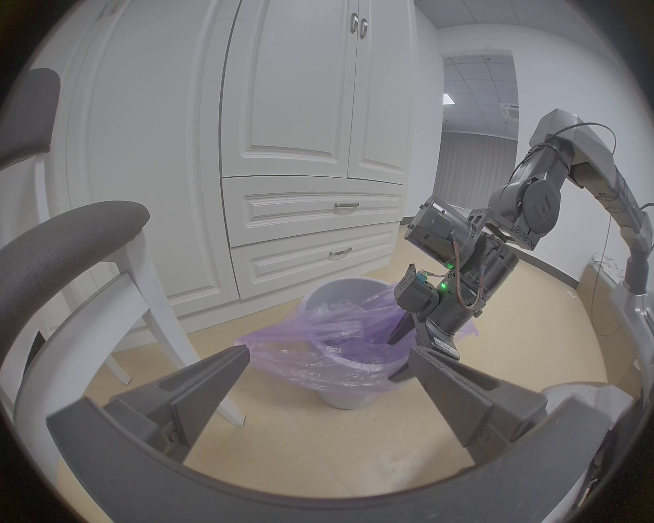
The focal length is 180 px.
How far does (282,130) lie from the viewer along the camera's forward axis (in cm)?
39.2

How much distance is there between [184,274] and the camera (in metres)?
0.394

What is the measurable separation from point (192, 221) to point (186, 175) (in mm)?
111

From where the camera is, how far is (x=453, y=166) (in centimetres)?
453.3

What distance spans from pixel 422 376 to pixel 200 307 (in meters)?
0.577

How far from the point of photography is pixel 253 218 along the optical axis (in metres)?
0.451

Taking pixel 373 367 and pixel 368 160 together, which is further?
pixel 368 160

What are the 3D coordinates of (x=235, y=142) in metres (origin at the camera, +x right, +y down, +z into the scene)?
(-0.216, -0.286, 0.343)

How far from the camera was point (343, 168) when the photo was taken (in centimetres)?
54.7

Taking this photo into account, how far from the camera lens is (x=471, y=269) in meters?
0.151

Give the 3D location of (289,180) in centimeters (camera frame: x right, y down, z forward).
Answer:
(-10.3, -22.8, 46.0)

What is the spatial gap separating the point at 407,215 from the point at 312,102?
5.840 feet

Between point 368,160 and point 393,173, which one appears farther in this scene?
point 393,173

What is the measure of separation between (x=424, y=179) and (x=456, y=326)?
2245 millimetres

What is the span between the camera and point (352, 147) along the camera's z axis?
20.95 inches

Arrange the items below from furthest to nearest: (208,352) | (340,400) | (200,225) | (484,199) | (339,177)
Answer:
1. (484,199)
2. (339,177)
3. (208,352)
4. (200,225)
5. (340,400)

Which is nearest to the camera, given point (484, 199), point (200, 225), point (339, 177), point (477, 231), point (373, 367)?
point (477, 231)

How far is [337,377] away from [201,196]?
0.462m

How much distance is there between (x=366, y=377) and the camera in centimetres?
20.2

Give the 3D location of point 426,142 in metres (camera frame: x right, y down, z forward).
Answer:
(1.151, -1.382, 1.612)

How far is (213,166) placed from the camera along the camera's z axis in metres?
0.339

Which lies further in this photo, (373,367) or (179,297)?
(179,297)

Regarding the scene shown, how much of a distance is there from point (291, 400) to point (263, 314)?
1.049 feet
